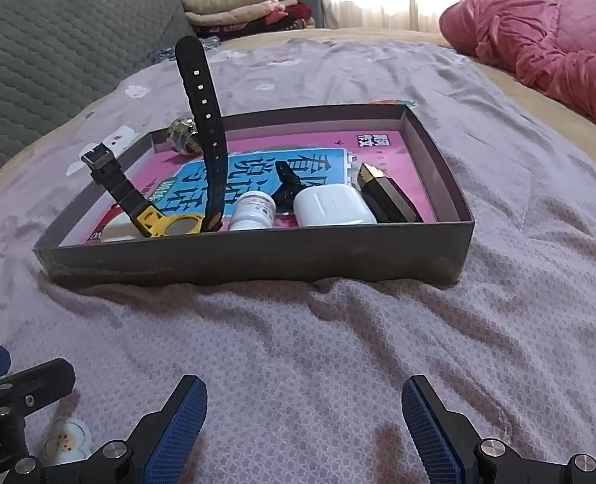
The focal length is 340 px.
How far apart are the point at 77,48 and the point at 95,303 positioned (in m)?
1.094

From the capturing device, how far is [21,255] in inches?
9.68

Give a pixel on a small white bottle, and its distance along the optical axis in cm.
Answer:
[253,209], 19.5 cm

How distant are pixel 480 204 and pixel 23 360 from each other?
1.103ft

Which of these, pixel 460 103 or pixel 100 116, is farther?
pixel 100 116

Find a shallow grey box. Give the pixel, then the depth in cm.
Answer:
[258, 258], 18.2 cm

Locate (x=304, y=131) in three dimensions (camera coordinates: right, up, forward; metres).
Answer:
(0.006, 0.121, 0.356)

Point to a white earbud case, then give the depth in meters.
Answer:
[332,206], 0.195 meters

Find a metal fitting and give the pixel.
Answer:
(183,134)

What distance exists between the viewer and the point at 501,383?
0.123m

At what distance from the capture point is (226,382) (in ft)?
0.493

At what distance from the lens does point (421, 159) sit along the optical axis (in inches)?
10.44

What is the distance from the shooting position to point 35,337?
6.95 inches

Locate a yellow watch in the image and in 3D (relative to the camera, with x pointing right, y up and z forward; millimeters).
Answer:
[173, 226], at (-81, 12, 211)

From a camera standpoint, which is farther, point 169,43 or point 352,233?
point 169,43

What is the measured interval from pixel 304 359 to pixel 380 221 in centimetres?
8.9

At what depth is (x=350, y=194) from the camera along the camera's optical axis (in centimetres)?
20.7

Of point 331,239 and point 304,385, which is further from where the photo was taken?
point 331,239

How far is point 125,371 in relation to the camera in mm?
158

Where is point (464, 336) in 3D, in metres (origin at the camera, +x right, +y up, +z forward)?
(0.082, -0.045, 0.149)

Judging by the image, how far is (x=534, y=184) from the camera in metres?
0.248

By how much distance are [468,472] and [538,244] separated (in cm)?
19.7
